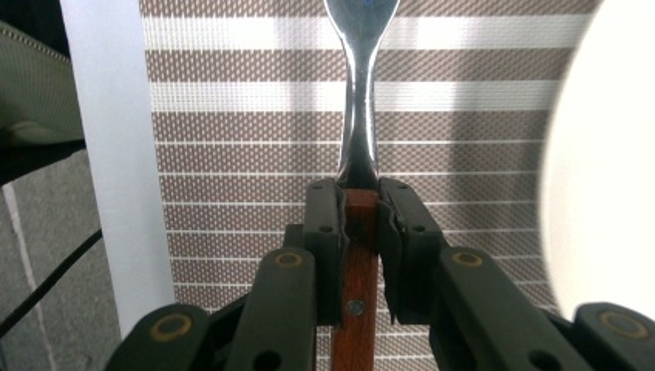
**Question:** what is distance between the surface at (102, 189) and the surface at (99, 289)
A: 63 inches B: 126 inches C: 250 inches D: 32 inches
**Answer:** D

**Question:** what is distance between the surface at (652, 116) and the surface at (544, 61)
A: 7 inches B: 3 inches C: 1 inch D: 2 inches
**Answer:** D

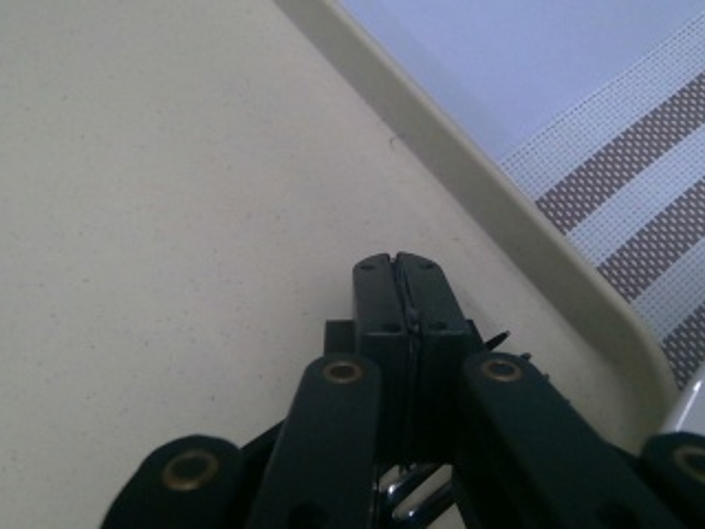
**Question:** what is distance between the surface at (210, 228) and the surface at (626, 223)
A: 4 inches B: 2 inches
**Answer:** A

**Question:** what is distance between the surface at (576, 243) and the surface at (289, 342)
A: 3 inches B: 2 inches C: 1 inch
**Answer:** A

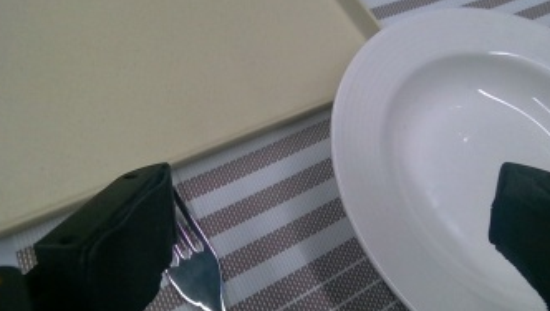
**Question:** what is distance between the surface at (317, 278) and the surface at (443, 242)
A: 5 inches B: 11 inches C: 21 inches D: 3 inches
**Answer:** D

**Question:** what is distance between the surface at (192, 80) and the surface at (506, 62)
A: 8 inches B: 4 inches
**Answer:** A

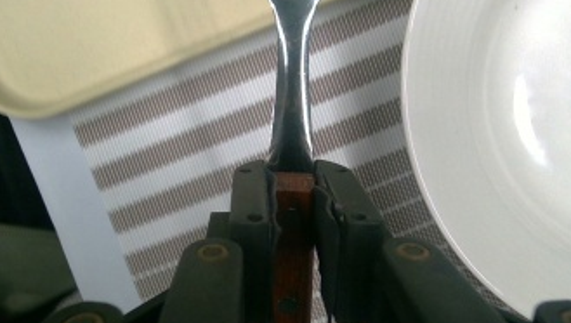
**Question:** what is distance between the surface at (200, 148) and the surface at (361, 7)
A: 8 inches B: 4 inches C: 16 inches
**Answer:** B

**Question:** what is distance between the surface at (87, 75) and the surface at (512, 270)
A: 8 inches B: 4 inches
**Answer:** A

